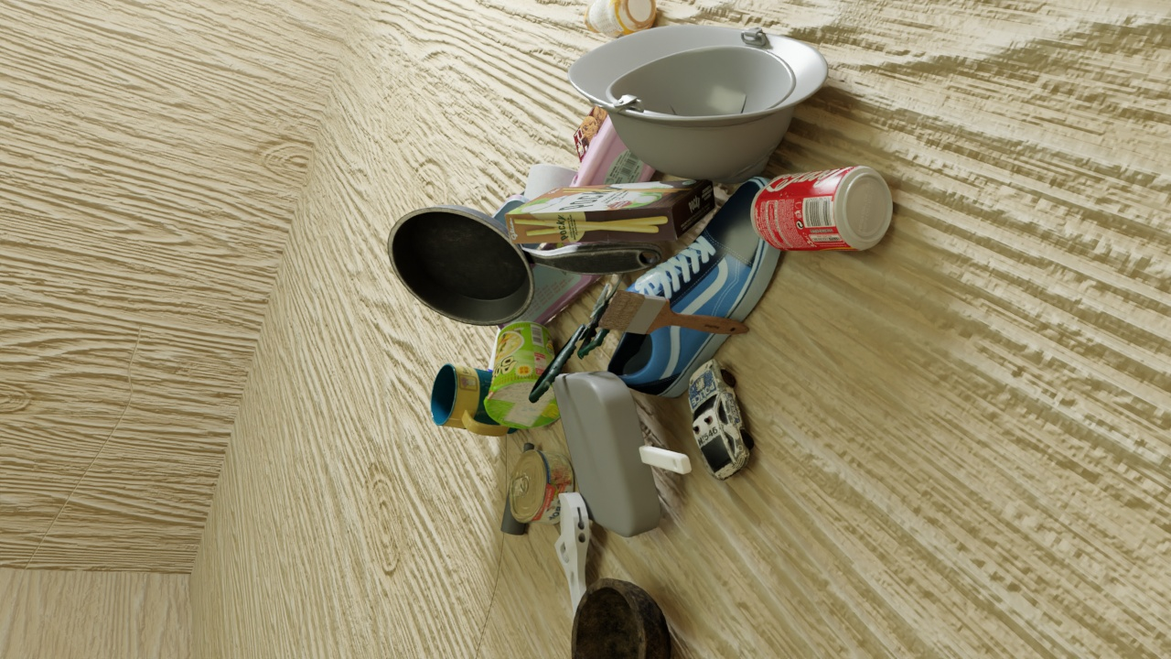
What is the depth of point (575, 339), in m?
0.90
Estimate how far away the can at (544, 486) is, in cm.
99.7
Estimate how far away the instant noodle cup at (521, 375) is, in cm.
104.1
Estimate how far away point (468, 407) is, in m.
1.06
